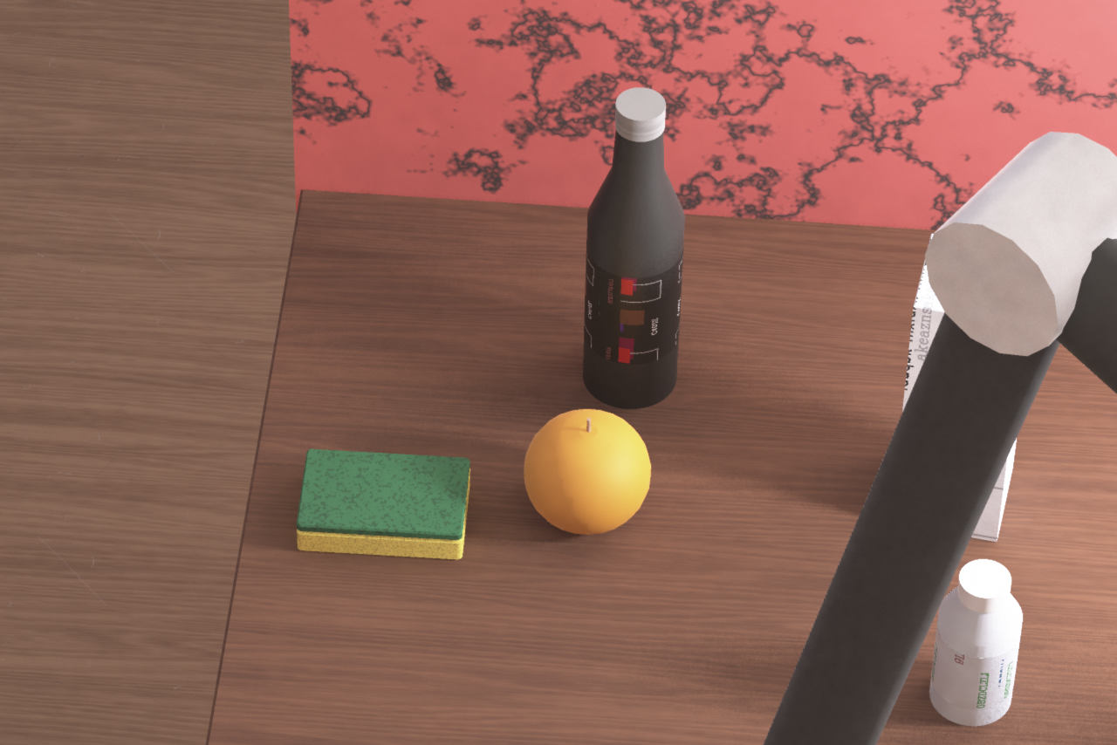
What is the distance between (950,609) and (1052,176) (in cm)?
71.1

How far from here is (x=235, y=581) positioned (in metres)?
2.69

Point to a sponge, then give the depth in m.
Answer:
(383, 504), 2.698 m

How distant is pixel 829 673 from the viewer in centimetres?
214.9

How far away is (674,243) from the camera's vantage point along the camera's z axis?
270.6 centimetres

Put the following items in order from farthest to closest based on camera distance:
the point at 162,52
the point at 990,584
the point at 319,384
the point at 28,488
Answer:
1. the point at 162,52
2. the point at 28,488
3. the point at 319,384
4. the point at 990,584

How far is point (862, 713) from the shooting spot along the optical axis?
2.17 metres

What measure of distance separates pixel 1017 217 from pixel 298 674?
2.850 ft

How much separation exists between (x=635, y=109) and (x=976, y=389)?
2.370 ft

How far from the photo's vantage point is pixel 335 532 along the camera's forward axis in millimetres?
2687

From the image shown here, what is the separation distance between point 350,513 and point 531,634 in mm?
136

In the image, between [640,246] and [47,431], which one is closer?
[640,246]

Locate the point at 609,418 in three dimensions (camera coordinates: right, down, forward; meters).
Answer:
(0.031, 0.028, 2.693)

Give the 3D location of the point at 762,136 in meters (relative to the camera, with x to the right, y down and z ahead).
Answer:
(0.135, -0.156, 2.930)

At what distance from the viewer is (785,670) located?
2642mm

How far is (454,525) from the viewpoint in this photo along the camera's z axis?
268.7cm

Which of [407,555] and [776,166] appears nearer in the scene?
[407,555]

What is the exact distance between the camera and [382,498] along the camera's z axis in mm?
2702
